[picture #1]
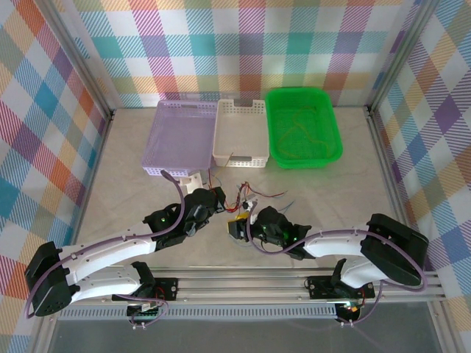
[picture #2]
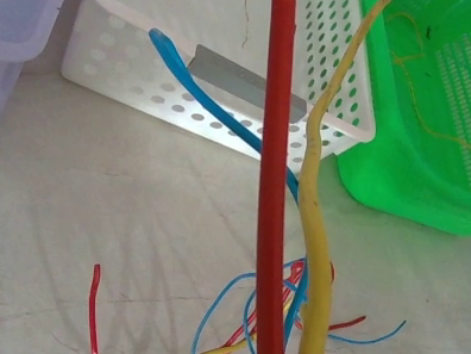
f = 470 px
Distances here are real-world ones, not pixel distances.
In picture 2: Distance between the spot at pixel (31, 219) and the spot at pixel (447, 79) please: 0.529 metres.
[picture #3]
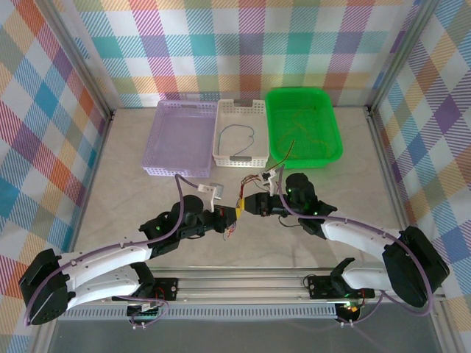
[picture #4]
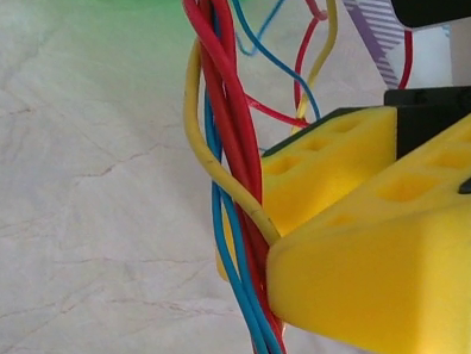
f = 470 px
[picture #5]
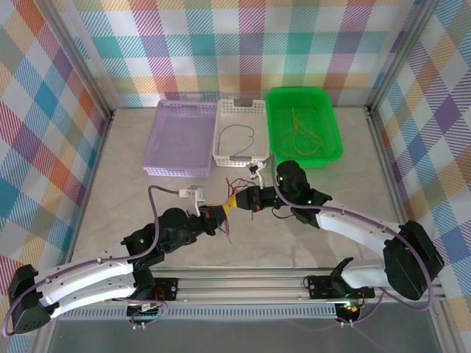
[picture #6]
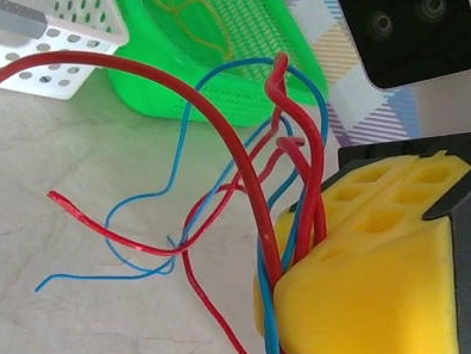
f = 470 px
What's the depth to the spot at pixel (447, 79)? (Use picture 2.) 0.592 metres.
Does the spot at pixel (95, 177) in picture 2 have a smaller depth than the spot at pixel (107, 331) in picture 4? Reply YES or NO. NO.
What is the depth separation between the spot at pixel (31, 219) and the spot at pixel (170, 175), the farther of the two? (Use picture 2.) 0.062 metres.
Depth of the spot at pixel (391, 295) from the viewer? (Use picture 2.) 0.390 metres.
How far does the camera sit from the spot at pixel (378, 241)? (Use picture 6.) 0.093 metres.
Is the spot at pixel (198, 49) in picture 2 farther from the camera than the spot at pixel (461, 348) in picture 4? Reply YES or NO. YES.
